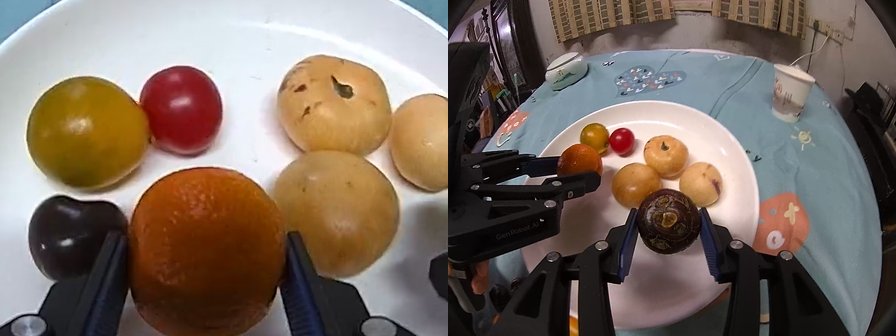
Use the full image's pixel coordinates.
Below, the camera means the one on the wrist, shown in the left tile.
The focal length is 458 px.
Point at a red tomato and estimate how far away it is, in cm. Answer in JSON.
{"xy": [180, 108], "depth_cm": 15.9}
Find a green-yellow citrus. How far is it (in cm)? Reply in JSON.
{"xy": [86, 141], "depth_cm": 14.1}
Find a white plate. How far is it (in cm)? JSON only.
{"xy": [238, 2], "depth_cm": 20.0}
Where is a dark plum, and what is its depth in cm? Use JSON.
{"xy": [67, 237], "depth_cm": 13.0}
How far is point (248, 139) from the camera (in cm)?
18.2
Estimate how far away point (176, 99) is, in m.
0.159
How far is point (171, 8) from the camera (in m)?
0.193
